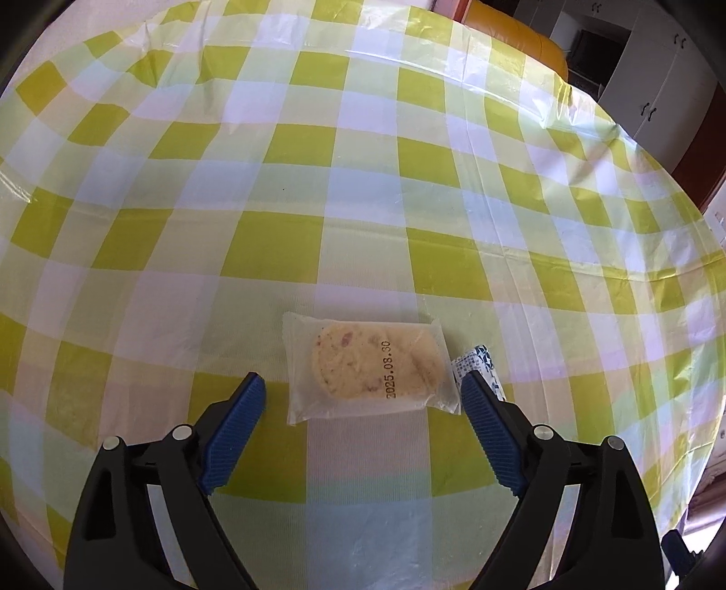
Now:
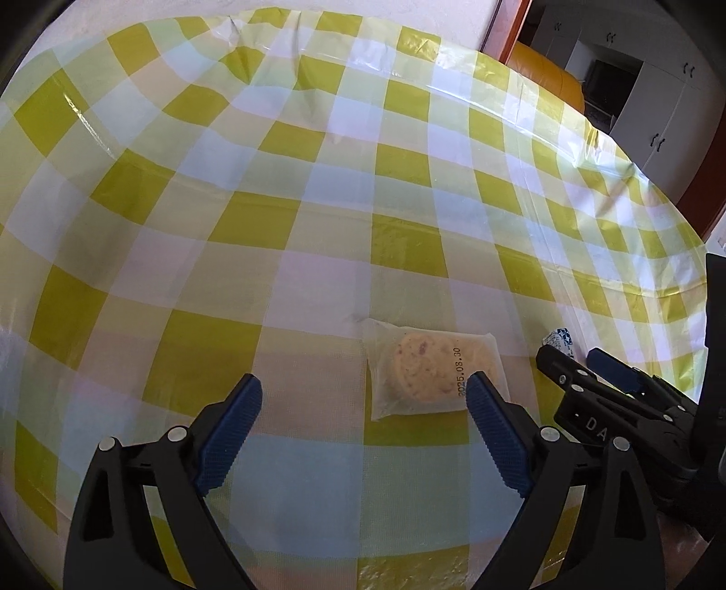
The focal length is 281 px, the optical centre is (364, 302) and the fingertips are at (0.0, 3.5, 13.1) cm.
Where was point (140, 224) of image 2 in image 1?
[46, 258]
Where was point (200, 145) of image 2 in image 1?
[95, 166]
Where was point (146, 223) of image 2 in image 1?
[50, 256]
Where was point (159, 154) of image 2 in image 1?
[62, 185]
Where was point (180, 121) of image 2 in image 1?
[81, 146]
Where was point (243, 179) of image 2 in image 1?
[128, 194]
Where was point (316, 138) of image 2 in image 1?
[209, 132]
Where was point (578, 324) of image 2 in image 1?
[526, 328]
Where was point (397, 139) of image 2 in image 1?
[302, 115]
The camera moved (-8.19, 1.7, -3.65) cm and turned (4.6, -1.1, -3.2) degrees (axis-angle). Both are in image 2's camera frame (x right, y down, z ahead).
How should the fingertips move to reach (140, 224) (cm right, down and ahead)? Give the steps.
In image 1: (46, 258)
Lens distortion: too large to triangulate
Depth ≈ 14.7 cm
Right of the camera ≈ -15.9 cm
Down from the camera ≈ -5.5 cm
From the fingertips = (right, down, depth) − fingertips = (-15.9, -5.5, 14.7) − (0.0, 3.5, 13.1) = (-15.9, -9.0, 1.6) cm
Between the fingers? no
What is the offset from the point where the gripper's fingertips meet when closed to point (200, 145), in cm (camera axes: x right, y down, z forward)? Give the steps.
In image 1: (95, 166)
Lens distortion: too large to triangulate
Depth ≈ 18.5 cm
Right of the camera ≈ -14.3 cm
Down from the camera ≈ -13.6 cm
From the fingertips = (right, down, depth) − fingertips = (-14.3, -13.6, 18.5) − (0.0, 3.5, 13.1) = (-14.3, -17.1, 5.4) cm
Between the fingers? no
